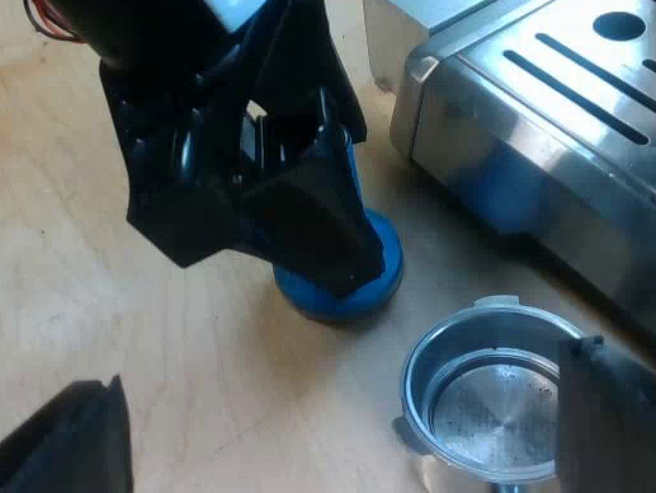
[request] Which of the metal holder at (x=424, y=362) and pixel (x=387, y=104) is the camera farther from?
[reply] pixel (x=387, y=104)
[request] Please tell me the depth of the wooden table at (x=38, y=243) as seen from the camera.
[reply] roughly 13.5 inches
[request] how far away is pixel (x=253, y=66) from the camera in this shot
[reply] roughly 7.6 inches
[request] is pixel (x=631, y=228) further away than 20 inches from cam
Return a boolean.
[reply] false
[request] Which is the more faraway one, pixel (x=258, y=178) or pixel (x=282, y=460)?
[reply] pixel (x=282, y=460)
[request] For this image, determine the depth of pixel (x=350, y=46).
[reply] roughly 15.9 inches
